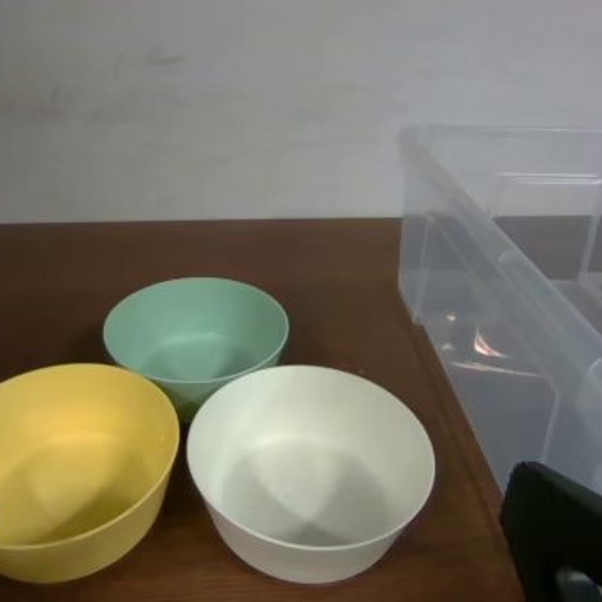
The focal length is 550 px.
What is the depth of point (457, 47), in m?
0.543
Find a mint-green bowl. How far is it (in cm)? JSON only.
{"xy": [199, 328], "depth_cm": 41.6}
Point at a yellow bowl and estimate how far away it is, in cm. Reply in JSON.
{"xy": [66, 435], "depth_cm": 32.2}
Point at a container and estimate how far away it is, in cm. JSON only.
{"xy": [310, 457], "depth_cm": 31.7}
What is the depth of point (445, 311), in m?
0.376
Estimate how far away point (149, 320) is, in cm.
39.2
